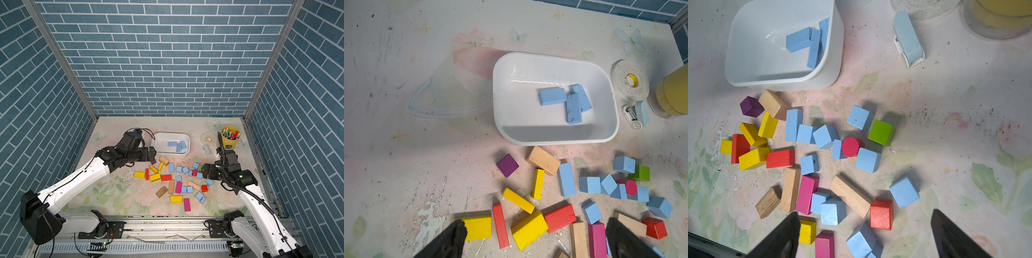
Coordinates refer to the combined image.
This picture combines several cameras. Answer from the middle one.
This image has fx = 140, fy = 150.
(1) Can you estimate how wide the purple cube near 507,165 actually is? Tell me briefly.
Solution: Around 3.0 cm across.
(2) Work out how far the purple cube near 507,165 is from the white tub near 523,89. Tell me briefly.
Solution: It comes to 16.4 cm.
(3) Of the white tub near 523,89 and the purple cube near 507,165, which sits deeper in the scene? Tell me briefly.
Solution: The white tub, by depth.
